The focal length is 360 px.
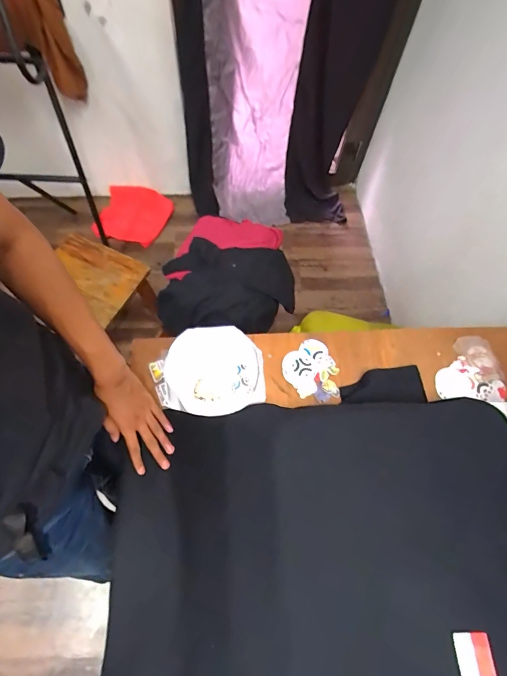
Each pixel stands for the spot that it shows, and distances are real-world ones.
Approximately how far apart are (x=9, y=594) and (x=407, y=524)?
1405mm

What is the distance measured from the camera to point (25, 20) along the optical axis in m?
1.25

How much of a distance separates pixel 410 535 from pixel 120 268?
1.04 meters

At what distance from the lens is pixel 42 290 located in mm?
444

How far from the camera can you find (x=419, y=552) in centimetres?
47.5

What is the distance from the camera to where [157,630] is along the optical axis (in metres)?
0.49

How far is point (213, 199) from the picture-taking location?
1822 mm

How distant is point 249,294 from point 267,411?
1.670 feet

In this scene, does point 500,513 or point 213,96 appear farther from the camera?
point 213,96

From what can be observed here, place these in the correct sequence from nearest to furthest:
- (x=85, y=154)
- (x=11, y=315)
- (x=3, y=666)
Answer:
1. (x=11, y=315)
2. (x=3, y=666)
3. (x=85, y=154)

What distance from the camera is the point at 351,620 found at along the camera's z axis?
0.45 meters

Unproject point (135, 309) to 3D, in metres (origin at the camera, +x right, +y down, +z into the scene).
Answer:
(-0.514, -0.120, 1.532)

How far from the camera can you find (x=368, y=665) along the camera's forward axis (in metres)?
0.42

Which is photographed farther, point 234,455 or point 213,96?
point 213,96

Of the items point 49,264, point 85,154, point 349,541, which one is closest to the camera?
point 49,264

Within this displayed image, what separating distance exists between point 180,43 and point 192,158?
43.7 centimetres

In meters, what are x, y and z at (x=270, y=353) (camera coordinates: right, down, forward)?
(0.033, 0.034, 0.727)

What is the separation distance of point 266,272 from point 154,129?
1.06m

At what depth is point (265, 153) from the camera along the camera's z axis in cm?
184.6

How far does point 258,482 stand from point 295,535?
0.294 ft

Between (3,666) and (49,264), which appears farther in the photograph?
(3,666)

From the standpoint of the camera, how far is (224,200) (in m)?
2.00

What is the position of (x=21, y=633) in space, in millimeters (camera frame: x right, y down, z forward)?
(-778, 992, 1100)
